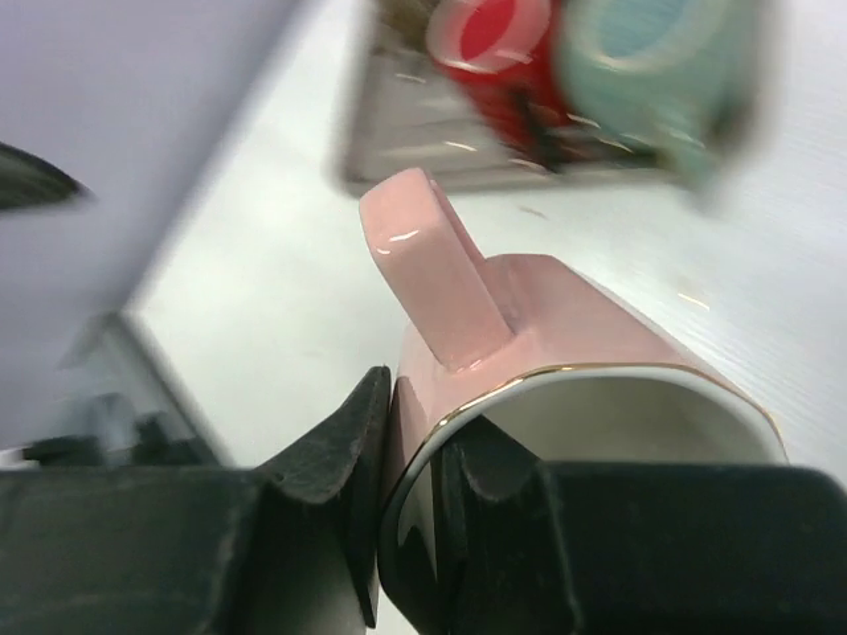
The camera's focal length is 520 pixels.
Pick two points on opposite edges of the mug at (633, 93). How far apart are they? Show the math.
Actual span: about 10.4 cm
Endpoints: (568, 93), (741, 93)
Apparent span = 741 - 568 = 173 px
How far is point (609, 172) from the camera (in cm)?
36.1
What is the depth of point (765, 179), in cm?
31.3
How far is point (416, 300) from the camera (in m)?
0.094
